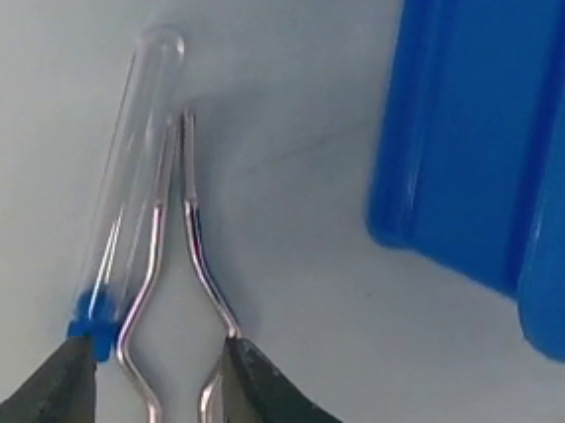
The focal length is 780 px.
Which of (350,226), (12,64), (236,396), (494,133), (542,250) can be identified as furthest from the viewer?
(350,226)

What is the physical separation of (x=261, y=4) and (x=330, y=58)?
0.024 m

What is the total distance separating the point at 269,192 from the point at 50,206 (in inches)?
2.36

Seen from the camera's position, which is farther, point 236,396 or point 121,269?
point 121,269

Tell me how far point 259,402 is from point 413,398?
0.143 meters

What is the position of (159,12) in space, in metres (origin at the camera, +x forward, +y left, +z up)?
(0.201, 0.032, 0.051)

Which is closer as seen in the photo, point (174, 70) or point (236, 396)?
point (236, 396)

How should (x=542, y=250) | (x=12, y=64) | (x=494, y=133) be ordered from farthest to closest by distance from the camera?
1. (x=12, y=64)
2. (x=494, y=133)
3. (x=542, y=250)

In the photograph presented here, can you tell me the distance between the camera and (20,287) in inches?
7.92

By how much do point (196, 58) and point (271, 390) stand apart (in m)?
0.117

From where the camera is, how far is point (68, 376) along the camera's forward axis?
112mm

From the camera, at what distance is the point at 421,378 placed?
237 mm

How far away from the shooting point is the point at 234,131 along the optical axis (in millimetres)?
210

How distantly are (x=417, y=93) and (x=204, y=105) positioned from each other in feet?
0.179

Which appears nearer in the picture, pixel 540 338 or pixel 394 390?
pixel 540 338

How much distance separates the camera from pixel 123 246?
0.207 m

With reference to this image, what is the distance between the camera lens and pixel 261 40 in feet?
0.685

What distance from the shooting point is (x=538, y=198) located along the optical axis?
14.5 cm

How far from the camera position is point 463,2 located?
19.0 cm

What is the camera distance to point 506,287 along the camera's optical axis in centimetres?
15.6

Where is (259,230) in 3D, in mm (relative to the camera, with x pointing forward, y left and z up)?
(217, 7, -5)

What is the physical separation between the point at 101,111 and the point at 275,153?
48 mm

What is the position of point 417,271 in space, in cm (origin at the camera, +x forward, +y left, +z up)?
(23.1, -3.8, -1.8)
